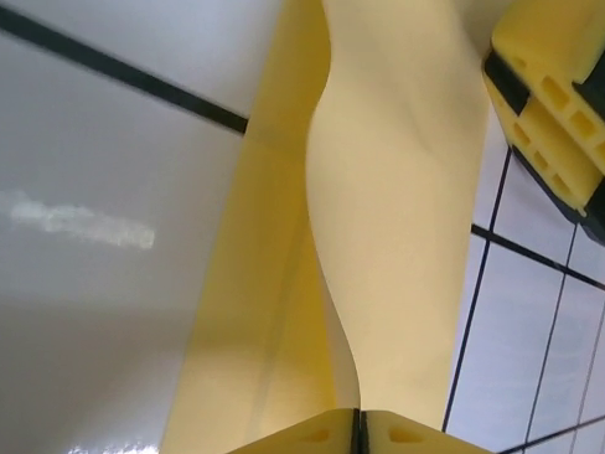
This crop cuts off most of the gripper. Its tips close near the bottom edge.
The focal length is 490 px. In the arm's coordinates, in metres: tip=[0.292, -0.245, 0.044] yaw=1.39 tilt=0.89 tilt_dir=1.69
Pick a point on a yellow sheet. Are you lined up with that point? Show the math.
Yellow sheet: pixel (396, 138)
Spot straight below the gripper: (246, 375)
Offset right in the image ≈ 0.053 m
Offset up in the image ≈ 0.055 m
Image right, in the arm's axes = (cos(yaw), sin(yaw)) = (cos(1.39), sin(1.39)) = (0.180, 0.984)
Image up, in the arm's axes = (-sin(yaw), cos(yaw)) = (-0.984, 0.180)
Move = offset right · image right + offset up · image up = 0.053 · (0.180, 0.984) + 0.055 · (-0.984, 0.180) = (-0.045, 0.062) m
Target = tip + move = (0.292, -0.245) + (-0.045, 0.062) = (0.247, -0.183) m
Length of the move = √((-0.045)² + 0.062²) = 0.077 m
Lined up (within 0.02 m)? 0.077 ≥ 0.02, so no
